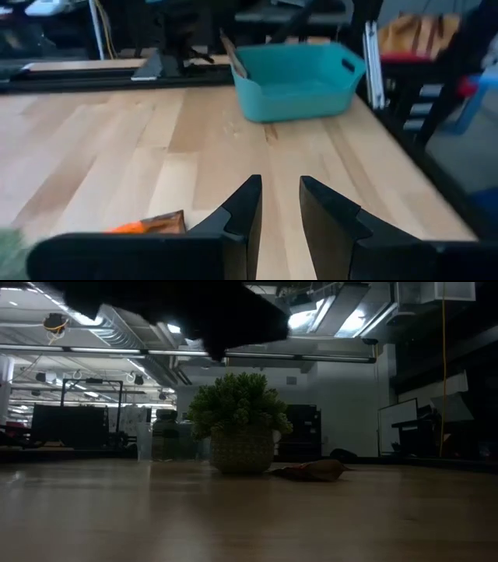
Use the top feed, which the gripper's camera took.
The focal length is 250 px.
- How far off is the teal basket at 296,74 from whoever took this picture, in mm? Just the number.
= 494
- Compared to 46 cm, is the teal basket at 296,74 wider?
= No.
